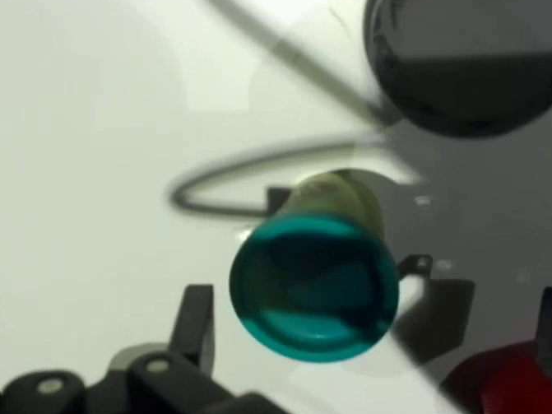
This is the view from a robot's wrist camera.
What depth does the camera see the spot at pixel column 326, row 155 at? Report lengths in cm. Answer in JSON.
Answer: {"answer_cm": 22}
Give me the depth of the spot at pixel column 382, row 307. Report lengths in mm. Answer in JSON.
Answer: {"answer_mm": 167}
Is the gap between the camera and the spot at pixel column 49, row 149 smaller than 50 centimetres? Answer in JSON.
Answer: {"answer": true}
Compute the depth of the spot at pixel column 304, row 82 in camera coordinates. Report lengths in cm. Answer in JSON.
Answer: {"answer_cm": 21}
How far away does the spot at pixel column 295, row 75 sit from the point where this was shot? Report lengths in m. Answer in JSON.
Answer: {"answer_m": 0.21}
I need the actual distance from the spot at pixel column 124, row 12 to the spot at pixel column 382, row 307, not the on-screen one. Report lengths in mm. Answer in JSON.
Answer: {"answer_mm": 136}
